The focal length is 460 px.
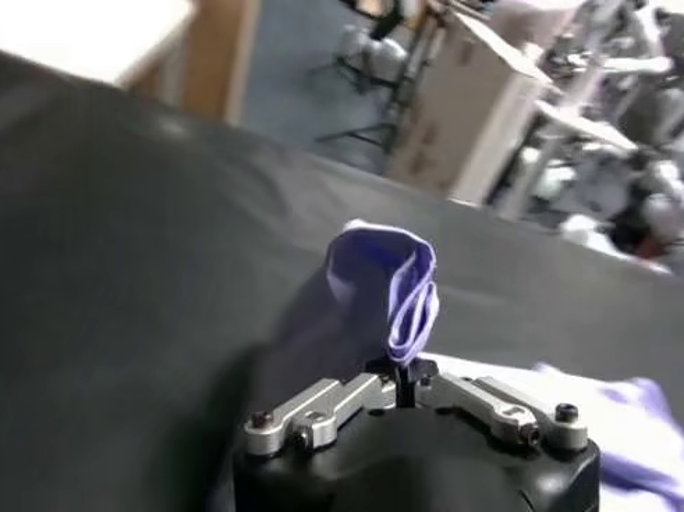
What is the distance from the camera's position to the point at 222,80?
103.2 cm

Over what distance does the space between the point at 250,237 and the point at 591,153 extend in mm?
2191

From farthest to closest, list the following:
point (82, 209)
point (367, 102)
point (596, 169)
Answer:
point (596, 169), point (367, 102), point (82, 209)

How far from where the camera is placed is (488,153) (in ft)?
4.337

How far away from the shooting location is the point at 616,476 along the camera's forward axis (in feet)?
0.966

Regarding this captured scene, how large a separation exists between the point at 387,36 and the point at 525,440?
155.66 inches

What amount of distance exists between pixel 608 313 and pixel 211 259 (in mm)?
482

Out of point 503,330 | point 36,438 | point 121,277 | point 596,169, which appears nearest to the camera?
point 36,438

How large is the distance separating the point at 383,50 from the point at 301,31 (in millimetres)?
973

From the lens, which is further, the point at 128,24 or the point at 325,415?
the point at 128,24

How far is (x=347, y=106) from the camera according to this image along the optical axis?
3.043 m

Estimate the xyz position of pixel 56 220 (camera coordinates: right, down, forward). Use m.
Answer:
(-0.221, -0.028, 0.374)

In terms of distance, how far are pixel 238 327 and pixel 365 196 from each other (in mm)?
266

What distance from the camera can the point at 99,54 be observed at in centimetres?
63.7

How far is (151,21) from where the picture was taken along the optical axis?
78.0 centimetres

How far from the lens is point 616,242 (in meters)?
2.160

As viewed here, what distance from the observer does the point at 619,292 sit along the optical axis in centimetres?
60.7

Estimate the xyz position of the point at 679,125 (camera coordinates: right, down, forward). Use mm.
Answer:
(1397, -540, 1766)

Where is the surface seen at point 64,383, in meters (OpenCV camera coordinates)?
(-0.162, 0.075, 0.282)

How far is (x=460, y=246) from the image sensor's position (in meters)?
0.550

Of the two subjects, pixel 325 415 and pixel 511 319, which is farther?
pixel 511 319

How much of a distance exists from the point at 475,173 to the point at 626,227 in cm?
126.6

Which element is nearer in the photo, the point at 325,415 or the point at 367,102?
the point at 325,415
